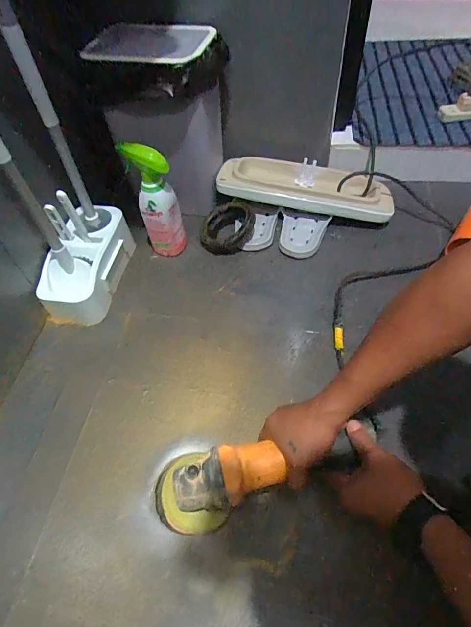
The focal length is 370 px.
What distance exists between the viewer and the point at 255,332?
2.177 feet

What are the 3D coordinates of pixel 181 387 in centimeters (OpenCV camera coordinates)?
(-8.9, 12.3, 61.2)

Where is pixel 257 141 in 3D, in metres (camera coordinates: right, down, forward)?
(0.058, -0.458, 0.980)

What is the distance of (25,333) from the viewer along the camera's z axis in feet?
2.070

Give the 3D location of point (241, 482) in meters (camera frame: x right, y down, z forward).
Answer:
(0.007, 0.201, 0.440)

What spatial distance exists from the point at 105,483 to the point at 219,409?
7.60 inches

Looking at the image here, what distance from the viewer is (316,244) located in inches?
29.73

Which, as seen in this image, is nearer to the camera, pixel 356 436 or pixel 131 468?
pixel 356 436

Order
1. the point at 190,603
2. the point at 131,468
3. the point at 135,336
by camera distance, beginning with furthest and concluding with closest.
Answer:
the point at 135,336
the point at 131,468
the point at 190,603

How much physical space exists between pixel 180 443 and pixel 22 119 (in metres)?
0.530

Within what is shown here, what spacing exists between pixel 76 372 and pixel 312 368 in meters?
0.401

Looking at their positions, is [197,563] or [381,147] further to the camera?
[381,147]

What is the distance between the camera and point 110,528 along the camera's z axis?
494 millimetres

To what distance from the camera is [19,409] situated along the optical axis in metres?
0.593

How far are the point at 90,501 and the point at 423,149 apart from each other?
90.1cm

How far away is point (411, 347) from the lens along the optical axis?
376mm

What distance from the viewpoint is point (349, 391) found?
414 mm

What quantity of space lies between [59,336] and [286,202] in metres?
0.514

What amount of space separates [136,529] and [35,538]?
13.5 cm

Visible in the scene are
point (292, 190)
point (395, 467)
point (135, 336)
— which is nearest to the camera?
point (395, 467)

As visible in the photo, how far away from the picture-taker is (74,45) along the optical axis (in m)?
0.590

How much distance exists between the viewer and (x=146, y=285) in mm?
729

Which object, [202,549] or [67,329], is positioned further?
[67,329]
